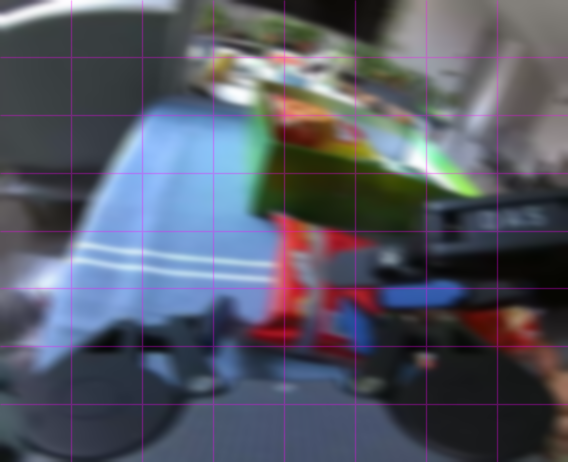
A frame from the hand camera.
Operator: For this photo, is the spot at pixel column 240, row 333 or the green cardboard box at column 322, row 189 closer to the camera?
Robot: the spot at pixel column 240, row 333
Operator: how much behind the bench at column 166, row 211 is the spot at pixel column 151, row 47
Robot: 13.4 centimetres
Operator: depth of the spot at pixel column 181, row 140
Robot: 28.0 centimetres
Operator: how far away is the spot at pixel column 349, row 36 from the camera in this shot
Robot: 207.2 centimetres
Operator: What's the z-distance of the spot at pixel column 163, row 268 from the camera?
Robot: 16.3 centimetres
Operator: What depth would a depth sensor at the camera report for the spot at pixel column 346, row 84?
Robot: 217.1 centimetres
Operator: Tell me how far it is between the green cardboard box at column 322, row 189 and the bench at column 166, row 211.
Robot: 12.3 centimetres
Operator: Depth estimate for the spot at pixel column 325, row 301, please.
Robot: 15.1 centimetres
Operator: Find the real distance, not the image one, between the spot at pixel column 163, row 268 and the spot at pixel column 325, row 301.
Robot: 10.1 centimetres
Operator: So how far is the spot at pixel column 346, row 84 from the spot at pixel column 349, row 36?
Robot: 52.8 centimetres
